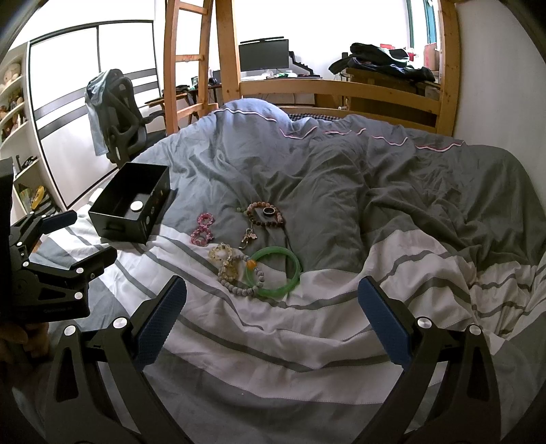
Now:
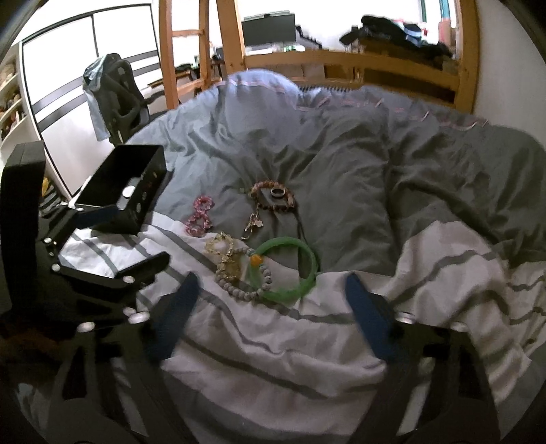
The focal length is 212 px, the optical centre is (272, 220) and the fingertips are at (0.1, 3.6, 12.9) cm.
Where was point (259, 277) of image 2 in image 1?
[254, 277]
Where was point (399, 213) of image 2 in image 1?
[370, 227]
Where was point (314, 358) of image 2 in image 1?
[299, 333]
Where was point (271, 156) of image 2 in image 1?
[263, 181]
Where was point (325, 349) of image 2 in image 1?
[307, 329]
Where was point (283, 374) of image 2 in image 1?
[275, 350]
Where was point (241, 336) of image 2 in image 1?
[240, 321]
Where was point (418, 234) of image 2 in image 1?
[382, 241]
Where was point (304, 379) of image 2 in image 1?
[292, 354]
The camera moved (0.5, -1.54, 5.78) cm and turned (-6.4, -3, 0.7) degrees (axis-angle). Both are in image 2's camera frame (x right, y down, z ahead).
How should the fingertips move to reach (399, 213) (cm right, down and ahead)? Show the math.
Match in image 1: (370, 227)
Lens distortion: too large to triangulate
Depth ≈ 23.0 cm
Right of the camera ≈ 15.8 cm
Down from the camera ≈ -0.9 cm
Offset = (right, down, depth) − fingertips = (15.8, -0.9, 23.0) − (0.1, 3.6, 12.9) = (15.7, -4.5, 10.1) cm
Would closing now pinch that exact spot? no
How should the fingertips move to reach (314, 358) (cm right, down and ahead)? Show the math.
Match in image 1: (299, 333)
Lens distortion: too large to triangulate
Depth ≈ 13.1 cm
Right of the camera ≈ 3.1 cm
Down from the camera ≈ 10.2 cm
Offset = (right, down, depth) − fingertips = (3.1, 10.2, 13.1) − (0.1, 3.6, 12.9) = (3.0, 6.6, 0.2) cm
Would closing now pinch that exact spot? no
